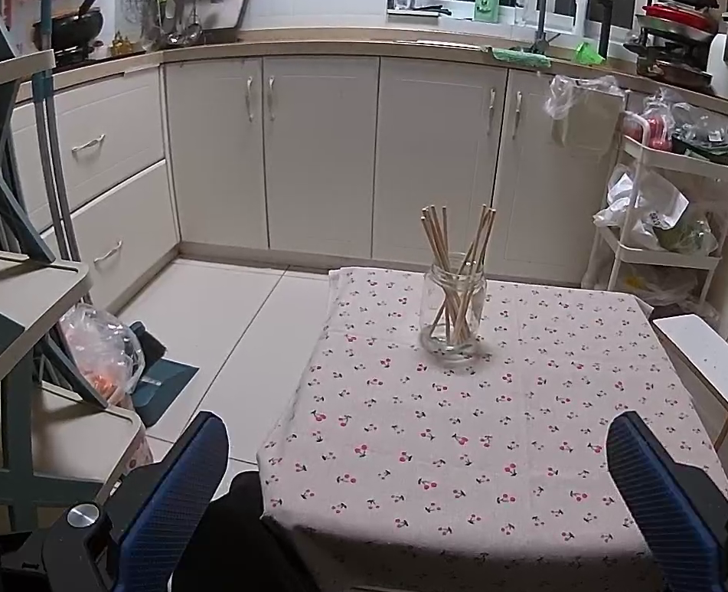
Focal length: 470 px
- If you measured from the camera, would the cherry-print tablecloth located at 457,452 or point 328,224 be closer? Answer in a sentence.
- In the depth comparison of the cherry-print tablecloth located at 457,452 and point 328,224, the closer one is the cherry-print tablecloth located at 457,452.
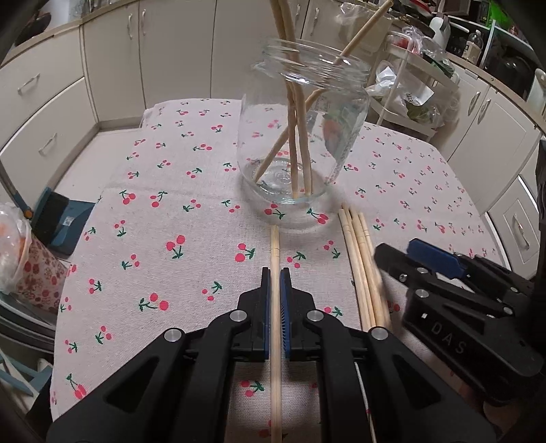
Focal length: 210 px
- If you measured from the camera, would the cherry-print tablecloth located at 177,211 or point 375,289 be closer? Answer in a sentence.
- In the depth comparison of the cherry-print tablecloth located at 177,211 and point 375,289, the closer one is point 375,289.
